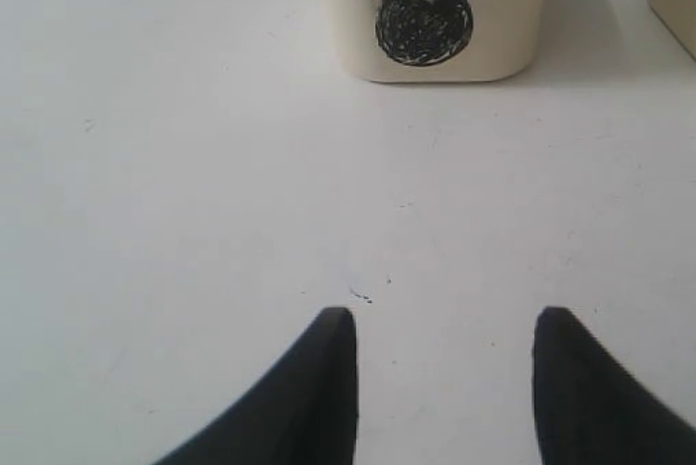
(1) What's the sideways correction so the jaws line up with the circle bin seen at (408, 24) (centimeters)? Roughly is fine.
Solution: 2 cm to the left.
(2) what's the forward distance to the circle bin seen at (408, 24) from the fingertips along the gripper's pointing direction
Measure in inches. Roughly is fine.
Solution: 14 in.
